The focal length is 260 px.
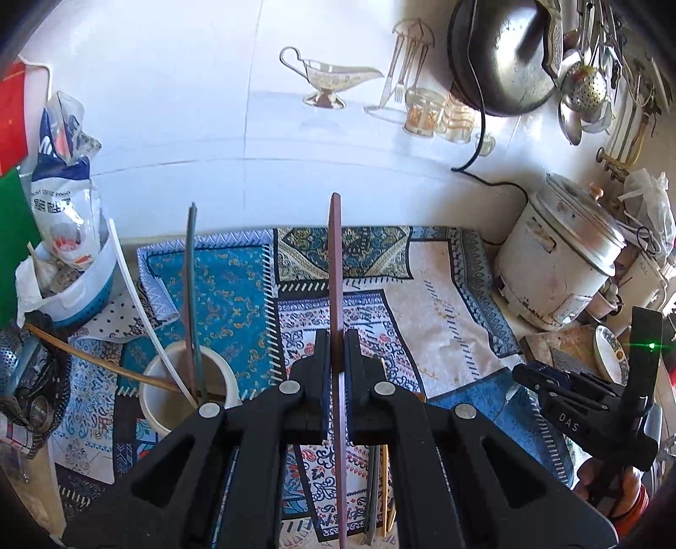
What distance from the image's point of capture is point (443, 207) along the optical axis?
453 millimetres

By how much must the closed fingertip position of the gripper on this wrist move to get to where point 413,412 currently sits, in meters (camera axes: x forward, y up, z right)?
(-0.064, -0.007, 0.023)

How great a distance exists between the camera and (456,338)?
38.3 cm

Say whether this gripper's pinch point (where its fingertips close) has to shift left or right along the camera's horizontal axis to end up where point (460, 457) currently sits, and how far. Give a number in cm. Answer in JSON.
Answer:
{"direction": "right", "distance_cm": 3.3}

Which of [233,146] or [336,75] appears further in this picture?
[233,146]

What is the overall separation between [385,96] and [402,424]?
366 mm

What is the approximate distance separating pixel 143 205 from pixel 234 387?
12.65 inches

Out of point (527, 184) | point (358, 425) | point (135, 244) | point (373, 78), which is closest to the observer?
point (358, 425)

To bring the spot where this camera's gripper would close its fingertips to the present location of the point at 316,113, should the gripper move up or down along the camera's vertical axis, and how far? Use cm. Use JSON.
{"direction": "up", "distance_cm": 24.3}

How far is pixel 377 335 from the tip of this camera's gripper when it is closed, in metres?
0.249

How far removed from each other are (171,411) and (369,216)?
1.310 ft

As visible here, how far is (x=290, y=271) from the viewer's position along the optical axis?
1.390ft

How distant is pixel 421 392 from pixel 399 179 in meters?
0.322

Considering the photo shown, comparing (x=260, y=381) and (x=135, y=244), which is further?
(x=135, y=244)

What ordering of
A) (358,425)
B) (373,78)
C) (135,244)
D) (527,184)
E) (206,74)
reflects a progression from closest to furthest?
(358,425) < (206,74) < (373,78) < (135,244) < (527,184)

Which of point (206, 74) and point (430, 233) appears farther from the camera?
point (430, 233)

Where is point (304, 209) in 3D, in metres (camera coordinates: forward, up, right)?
(0.400, 0.098, -0.054)

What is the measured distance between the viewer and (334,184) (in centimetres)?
37.9

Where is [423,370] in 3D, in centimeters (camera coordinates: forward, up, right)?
(33.1, -13.7, 11.9)

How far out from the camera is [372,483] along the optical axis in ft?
0.702

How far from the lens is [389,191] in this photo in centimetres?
40.6

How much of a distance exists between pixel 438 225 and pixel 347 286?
22.7cm

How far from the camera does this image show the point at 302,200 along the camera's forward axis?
0.387 m

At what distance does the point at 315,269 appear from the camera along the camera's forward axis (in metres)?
0.438

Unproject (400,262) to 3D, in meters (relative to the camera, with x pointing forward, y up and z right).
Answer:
(0.485, 0.018, 0.117)

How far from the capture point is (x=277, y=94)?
264 millimetres

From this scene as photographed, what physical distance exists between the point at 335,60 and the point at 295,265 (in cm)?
32.4
